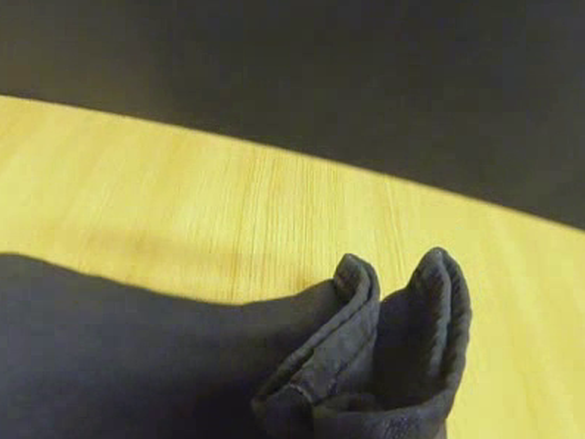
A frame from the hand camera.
- the point at (361, 96) depth estimate: 0.394 m
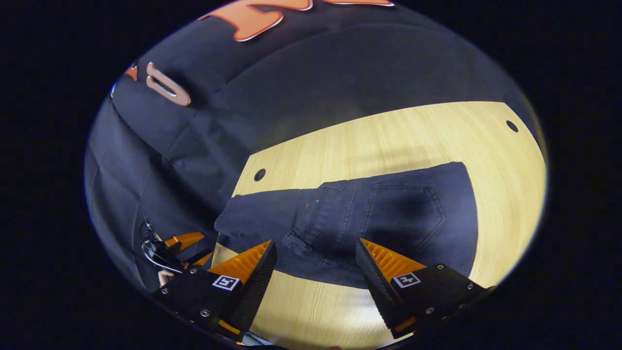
- the point at (378, 168) depth estimate: 0.325 m
